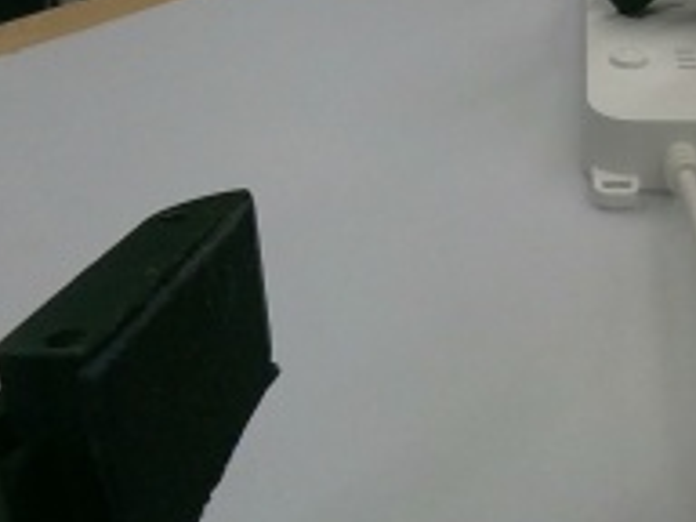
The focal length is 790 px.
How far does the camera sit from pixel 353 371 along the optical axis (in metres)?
0.247

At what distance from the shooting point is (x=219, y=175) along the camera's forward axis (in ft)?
1.132

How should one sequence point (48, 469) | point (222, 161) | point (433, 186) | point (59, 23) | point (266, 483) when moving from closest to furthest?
point (48, 469), point (266, 483), point (433, 186), point (222, 161), point (59, 23)

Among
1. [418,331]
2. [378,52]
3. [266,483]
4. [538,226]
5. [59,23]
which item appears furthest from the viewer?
[59,23]

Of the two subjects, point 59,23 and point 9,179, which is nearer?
point 9,179

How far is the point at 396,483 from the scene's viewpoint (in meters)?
0.212

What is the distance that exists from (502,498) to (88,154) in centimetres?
25.6

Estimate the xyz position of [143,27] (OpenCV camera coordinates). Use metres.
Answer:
(-0.113, -0.133, 0.482)

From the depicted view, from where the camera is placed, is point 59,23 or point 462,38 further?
point 59,23

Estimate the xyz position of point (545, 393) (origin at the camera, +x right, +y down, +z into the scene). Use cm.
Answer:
(5.8, 3.9, 22.4)

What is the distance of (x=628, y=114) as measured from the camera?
0.271 m

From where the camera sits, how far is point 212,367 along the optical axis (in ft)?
0.312

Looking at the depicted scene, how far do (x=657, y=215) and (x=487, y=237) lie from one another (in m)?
0.063

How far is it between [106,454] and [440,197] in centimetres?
24.0

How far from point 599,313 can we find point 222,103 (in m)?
0.223

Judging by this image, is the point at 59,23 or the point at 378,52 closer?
the point at 378,52

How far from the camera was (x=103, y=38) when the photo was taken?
0.478 metres

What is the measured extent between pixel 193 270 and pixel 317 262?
0.650ft

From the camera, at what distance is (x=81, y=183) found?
358 millimetres

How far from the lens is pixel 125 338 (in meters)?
0.079

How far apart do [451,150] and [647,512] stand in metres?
0.182

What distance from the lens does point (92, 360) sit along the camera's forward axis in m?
0.076

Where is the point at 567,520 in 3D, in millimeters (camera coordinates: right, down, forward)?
(56, 66, 193)
